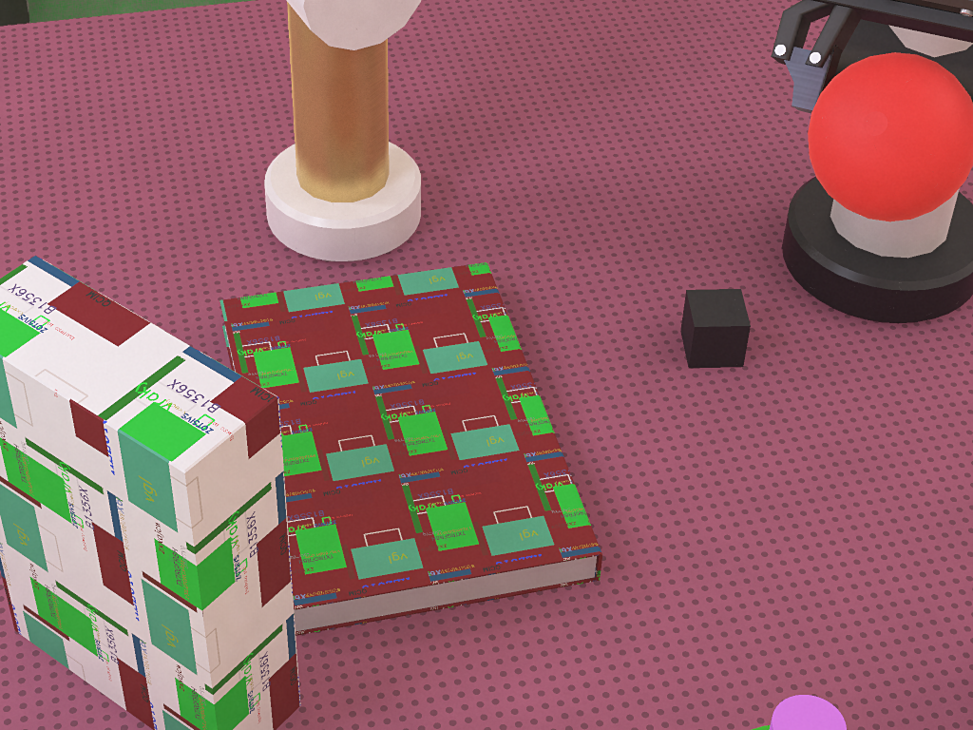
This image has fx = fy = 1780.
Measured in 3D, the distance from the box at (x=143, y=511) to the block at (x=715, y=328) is 43.0 centimetres.
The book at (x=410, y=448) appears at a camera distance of 100.8 centimetres.
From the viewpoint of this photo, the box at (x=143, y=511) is 76.3 centimetres away.
